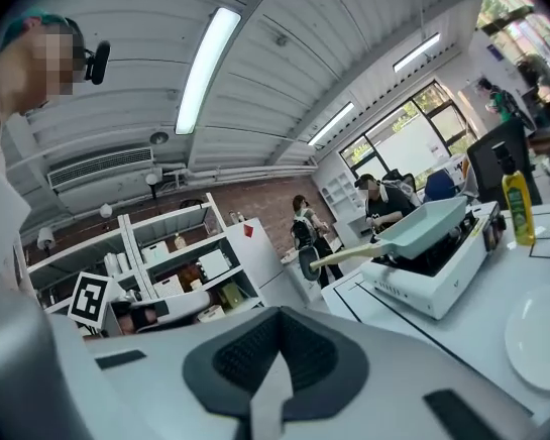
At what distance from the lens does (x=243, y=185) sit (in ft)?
10.113

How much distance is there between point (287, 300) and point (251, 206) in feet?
6.027

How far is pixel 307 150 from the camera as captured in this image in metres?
4.042

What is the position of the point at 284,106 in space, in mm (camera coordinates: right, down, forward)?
(136, -1885, 2231)

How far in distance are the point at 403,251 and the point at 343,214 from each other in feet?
14.046

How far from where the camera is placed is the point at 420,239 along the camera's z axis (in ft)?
0.677

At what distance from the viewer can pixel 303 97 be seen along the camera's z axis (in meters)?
2.184

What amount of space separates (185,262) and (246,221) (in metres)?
0.961

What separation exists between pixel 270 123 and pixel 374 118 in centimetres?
290.1

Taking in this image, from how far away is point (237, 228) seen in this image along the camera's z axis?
1.862m

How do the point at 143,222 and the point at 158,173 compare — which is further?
the point at 158,173

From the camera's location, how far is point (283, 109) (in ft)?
7.483

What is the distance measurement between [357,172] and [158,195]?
4652 mm

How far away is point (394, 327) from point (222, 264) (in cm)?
158.0

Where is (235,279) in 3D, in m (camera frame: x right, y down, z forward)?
(-0.545, 0.803, 1.961)

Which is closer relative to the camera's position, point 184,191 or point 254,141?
point 184,191

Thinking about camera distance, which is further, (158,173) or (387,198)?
(158,173)

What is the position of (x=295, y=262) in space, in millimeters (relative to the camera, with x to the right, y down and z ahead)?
(298, 634, 2180)

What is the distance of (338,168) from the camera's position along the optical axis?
405.7cm

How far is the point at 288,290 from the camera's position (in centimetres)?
185.4

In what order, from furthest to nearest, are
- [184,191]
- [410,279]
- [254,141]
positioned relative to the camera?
[254,141], [184,191], [410,279]

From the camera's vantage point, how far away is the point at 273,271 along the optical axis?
186.0 centimetres

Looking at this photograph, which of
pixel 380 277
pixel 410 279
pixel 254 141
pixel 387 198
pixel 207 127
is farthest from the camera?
pixel 254 141
